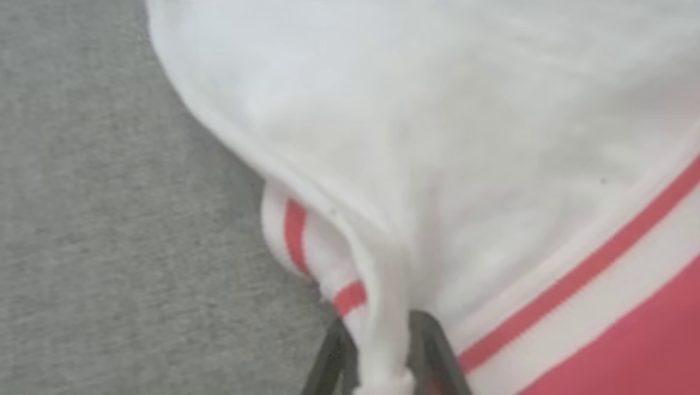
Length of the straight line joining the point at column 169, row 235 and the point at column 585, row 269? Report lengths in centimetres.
8 centimetres
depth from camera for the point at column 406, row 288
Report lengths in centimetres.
10 centimetres
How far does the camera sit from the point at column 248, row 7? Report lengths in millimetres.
126 millimetres
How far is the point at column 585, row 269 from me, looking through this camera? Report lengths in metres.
0.10 metres
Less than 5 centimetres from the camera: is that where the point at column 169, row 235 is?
no
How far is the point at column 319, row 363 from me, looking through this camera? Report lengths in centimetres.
9 centimetres
